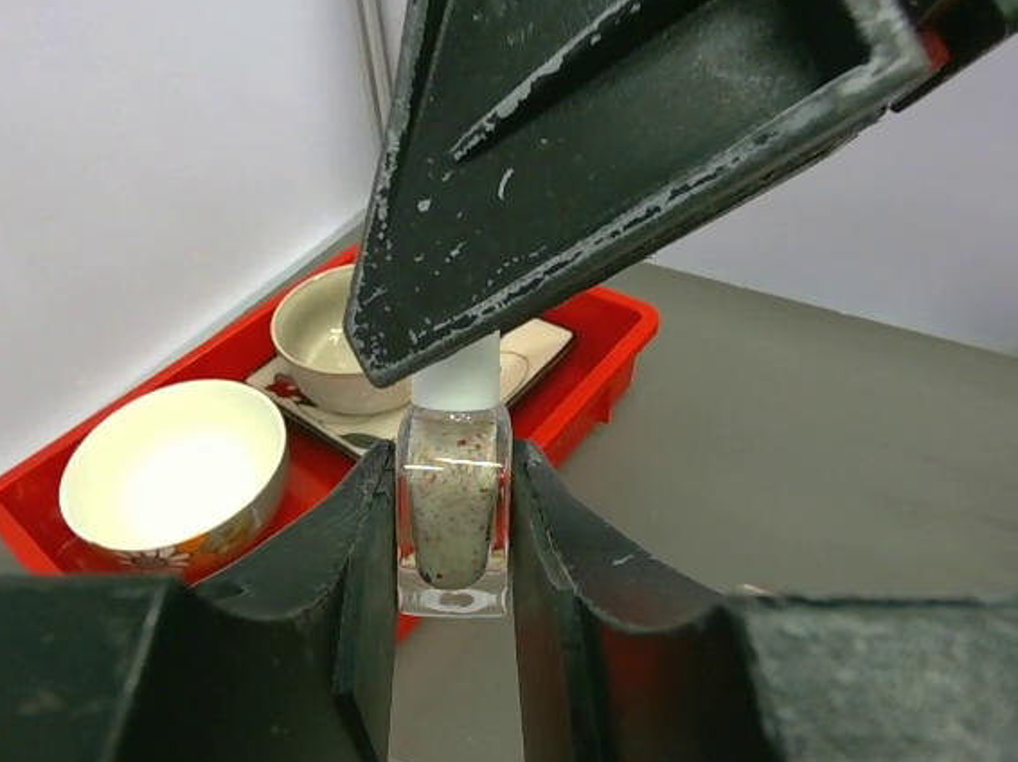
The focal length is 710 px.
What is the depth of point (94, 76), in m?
0.579
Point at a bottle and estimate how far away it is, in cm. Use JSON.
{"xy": [452, 451], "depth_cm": 11.6}
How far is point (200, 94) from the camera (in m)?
0.668
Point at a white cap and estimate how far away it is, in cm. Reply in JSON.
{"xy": [461, 383], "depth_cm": 11.9}
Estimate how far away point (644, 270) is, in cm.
73.2
